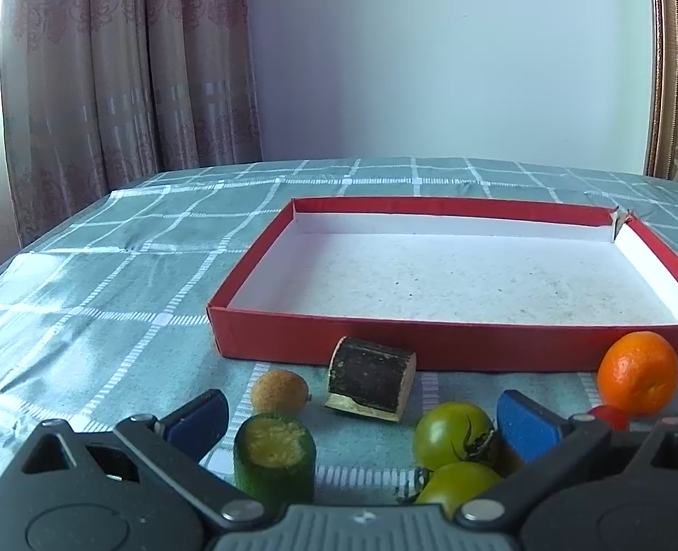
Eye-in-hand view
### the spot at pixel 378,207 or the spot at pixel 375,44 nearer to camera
the spot at pixel 378,207

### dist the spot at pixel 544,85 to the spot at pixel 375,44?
approx. 508 mm

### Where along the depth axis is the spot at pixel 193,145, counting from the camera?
approx. 1033 mm

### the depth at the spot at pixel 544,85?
approx. 951 mm

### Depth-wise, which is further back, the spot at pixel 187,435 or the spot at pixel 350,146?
the spot at pixel 350,146

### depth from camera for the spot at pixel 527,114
approx. 1013 mm

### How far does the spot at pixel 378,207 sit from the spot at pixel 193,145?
approx. 851 mm

